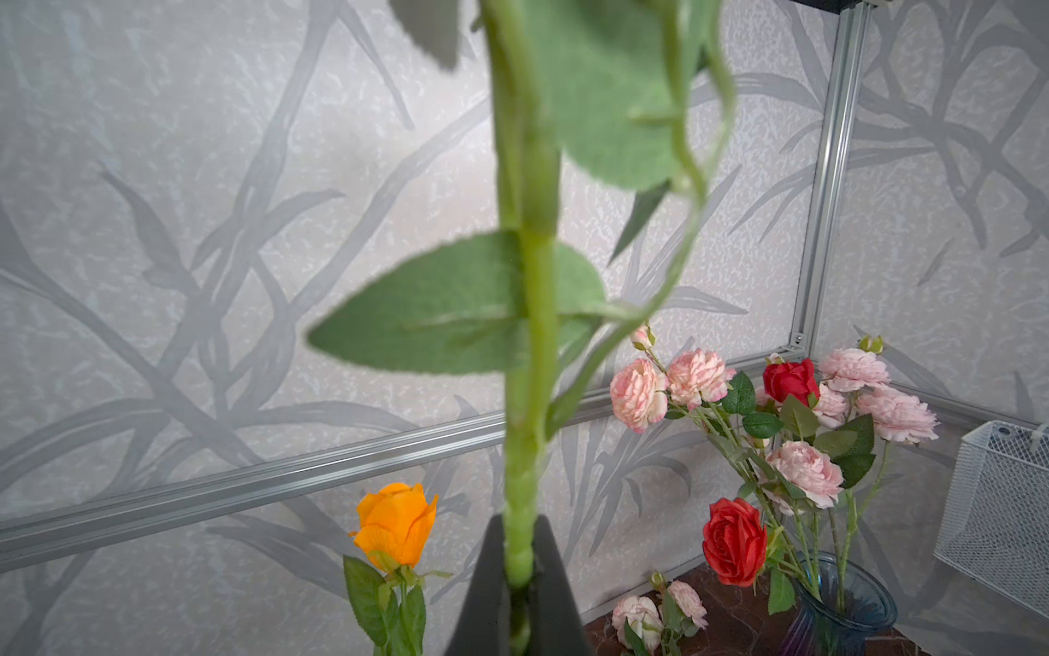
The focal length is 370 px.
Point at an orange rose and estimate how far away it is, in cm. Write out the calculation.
Position in the image: (399, 515)
Endpoints: (358, 510), (428, 537)
Size in pixels = sqrt((428 - 358)^2 + (537 - 510)^2) = 75 px
True size ≈ 6.0 cm
Depth = focal length * true size / size in pixels = 370 * 6.0 / 75 = 29.6 cm
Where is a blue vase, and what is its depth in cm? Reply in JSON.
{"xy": [825, 632], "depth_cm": 44.5}
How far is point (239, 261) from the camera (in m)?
0.372
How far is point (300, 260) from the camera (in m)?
0.393
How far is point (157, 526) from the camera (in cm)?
36.9
